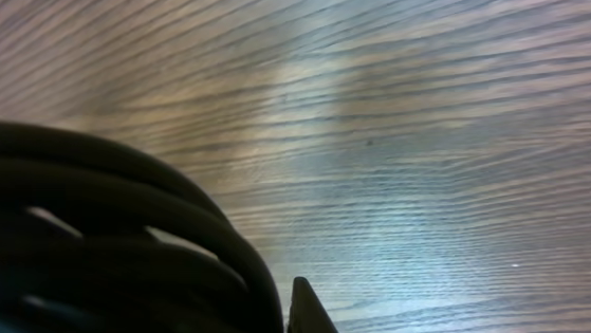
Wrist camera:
distance from camera to the surface at column 332, row 259 (cm) = 22.6
shallower of the surface at column 478, row 37 and the surface at column 369, row 171 = surface at column 478, row 37
the surface at column 32, row 105 range from camera (cm) = 24.1
the surface at column 584, row 139 camera range (cm) = 17.2
the surface at column 300, row 74 range from camera (cm) = 19.2
camera depth of the surface at column 423, row 82 (cm) = 17.9
